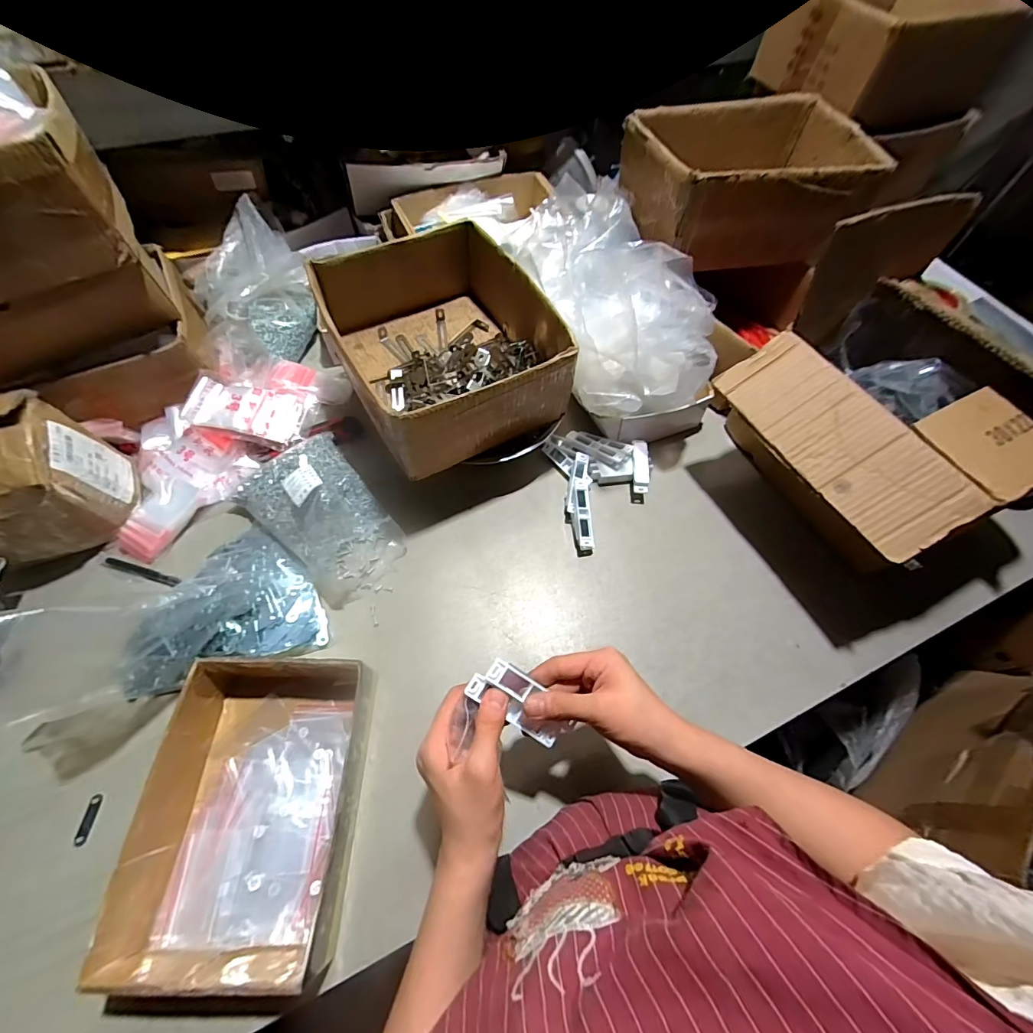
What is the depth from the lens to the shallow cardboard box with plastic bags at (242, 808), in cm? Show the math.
Opposite edges: (224, 660), (224, 998)
Real size parallel to the image plane ≈ 33.0 cm
Size in the image = 998 - 660 = 338 px
Focal length ≈ 440 px
Depth = focal length * real size / size in the image = 440 * 33.0 / 338 = 43.0 cm
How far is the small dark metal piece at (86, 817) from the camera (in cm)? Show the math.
Opposite edges: (99, 793), (77, 847)
Real size parallel to the image plane ≈ 6.0 cm
Size in the image = sqrt((99 - 77)^2 + (847 - 793)^2) = 58 px
Depth = focal length * real size / size in the image = 440 * 6.0 / 58 = 45.5 cm
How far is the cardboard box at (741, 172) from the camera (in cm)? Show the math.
Opposite edges: (622, 189), (894, 161)
Real size parallel to the image plane ≈ 42.1 cm
Size in the image = sqrt((894 - 622)^2 + (189 - 161)^2) = 273 px
Depth = focal length * real size / size in the image = 440 * 42.1 / 273 = 67.9 cm
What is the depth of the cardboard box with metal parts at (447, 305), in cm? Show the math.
Opposite edges: (399, 239), (491, 449)
Real size parallel to the image plane ≈ 31.3 cm
Size in the image = sqrt((491 - 399)^2 + (449 - 239)^2) = 229 px
Depth = focal length * real size / size in the image = 440 * 31.3 / 229 = 60.1 cm
